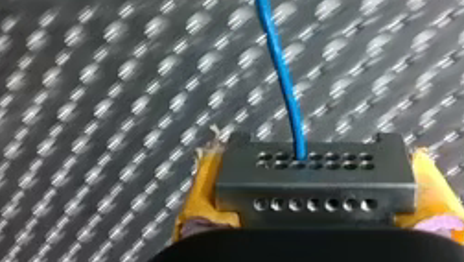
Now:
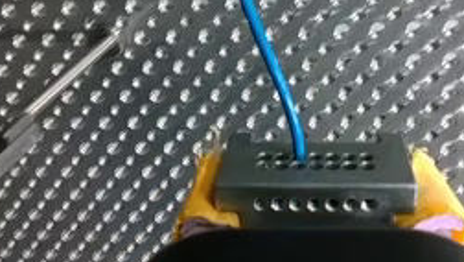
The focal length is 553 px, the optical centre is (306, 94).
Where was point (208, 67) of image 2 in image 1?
[38, 212]
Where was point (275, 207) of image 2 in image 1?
moved
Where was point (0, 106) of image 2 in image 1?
out of view
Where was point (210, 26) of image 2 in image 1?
[29, 174]
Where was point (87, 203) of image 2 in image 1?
out of view
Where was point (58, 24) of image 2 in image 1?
out of view
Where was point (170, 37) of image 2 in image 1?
out of view
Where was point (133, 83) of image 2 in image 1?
out of view
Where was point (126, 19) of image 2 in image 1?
out of view
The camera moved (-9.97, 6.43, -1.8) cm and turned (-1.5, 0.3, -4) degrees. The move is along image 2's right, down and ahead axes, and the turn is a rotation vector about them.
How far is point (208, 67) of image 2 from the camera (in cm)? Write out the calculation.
Same point in image 1: (38, 212)
Lens distortion: small
Without the rotation = (38, 212) rotated by (1.5, -0.3, 4) degrees = (29, 178)
Disparity in x = 29 − 208 = -179 px
Pixels from centre = 29 − 306 = -277 px
Depth = (focal length × move right − pixels from centre × move ahead) ÷ disparity = (553 × (-9.97) − (-277) × (-1.8)) ÷ (-179) = (-5513.41 − 498.6) ÷ (-179) = -6012.01 ÷ (-179) = 33.6 cm
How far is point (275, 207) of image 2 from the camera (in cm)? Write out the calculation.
Same point in image 1: it moved, so can't triangulate
Depth ≈ 11.4 cm
